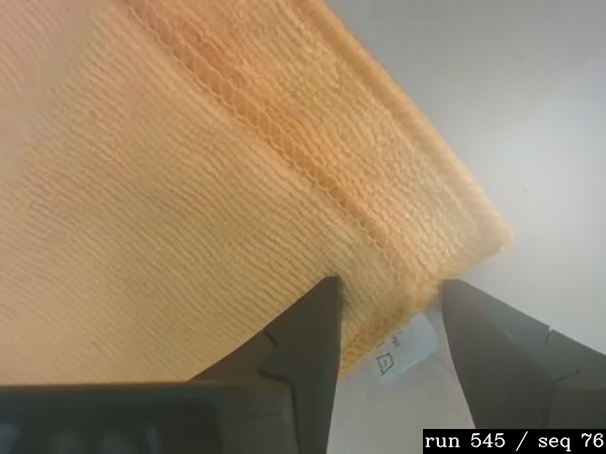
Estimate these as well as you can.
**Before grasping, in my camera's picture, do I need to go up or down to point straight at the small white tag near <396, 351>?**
Down

